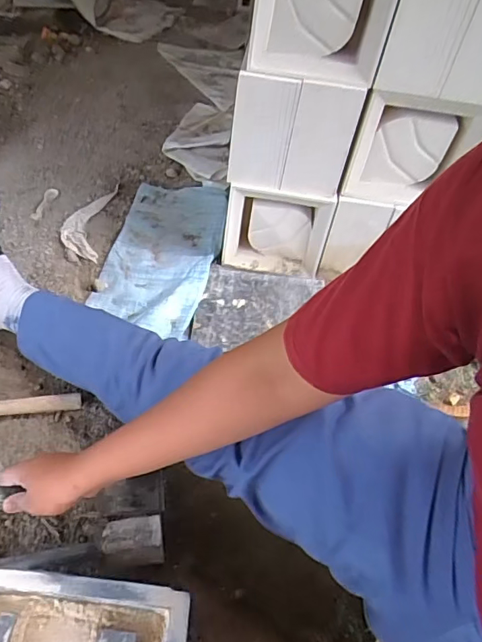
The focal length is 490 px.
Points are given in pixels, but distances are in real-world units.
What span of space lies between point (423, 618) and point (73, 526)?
46.7cm

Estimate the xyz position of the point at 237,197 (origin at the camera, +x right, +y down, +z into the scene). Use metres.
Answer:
(-0.008, -0.244, 0.970)

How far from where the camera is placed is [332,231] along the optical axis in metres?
1.025

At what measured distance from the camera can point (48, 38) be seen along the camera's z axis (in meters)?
1.863

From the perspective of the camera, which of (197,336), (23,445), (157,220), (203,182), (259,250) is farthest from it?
(203,182)

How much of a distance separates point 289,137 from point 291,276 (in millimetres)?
292

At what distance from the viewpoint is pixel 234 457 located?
23.14 inches

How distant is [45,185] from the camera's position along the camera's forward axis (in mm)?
1219

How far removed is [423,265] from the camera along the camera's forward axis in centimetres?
31.3

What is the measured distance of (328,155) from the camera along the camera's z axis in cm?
91.8

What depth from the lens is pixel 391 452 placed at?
0.533 meters

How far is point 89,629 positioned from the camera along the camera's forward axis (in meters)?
0.512

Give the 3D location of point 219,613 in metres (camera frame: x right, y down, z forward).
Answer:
(-0.029, 0.373, 0.642)

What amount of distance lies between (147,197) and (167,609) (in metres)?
0.969

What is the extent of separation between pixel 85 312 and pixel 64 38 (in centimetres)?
166.6

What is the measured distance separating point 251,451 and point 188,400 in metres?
0.117

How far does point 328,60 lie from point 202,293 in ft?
1.551

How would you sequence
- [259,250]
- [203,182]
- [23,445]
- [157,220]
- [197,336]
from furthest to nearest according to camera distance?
[203,182]
[157,220]
[259,250]
[197,336]
[23,445]

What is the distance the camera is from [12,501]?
608mm

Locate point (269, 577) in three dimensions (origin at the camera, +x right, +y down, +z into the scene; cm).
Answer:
(3.8, 34.9, 68.9)

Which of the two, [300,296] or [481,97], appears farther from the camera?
[300,296]

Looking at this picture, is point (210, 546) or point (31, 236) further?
point (31, 236)

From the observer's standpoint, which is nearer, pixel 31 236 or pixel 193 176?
pixel 31 236
